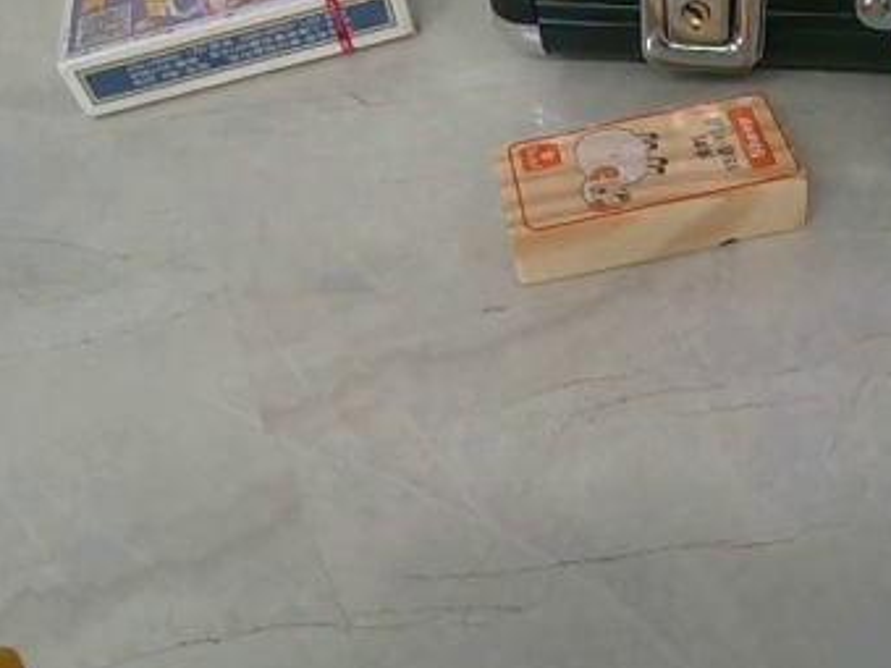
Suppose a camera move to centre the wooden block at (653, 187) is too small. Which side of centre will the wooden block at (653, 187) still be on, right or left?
Right.

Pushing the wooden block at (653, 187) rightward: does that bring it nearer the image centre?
No.

